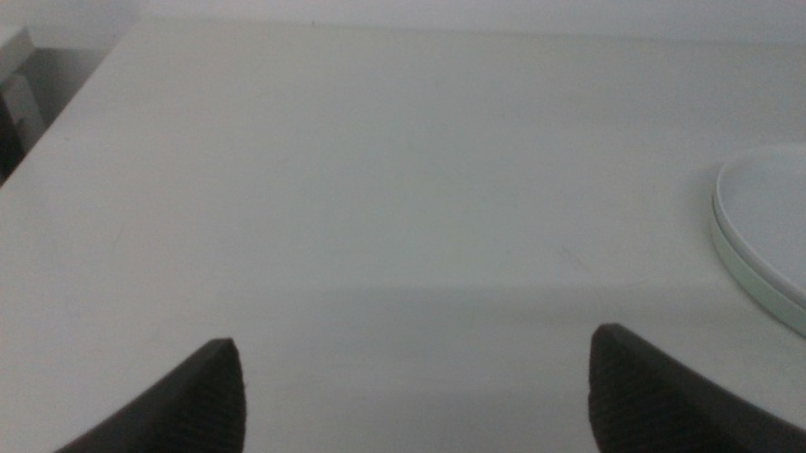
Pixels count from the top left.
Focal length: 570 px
Advance the TCP 7 inches along its approach direction: would it remain short of the white bowl seen at (771,208)? -> Yes.
does the tool need to go right to center on the pale mint green bowl seen at (746,273) -> Yes.
How far must I translate sideways so my jaws align with the white bowl seen at (771,208)? No need to be exact. Spell it out. -> Right: nine inches.
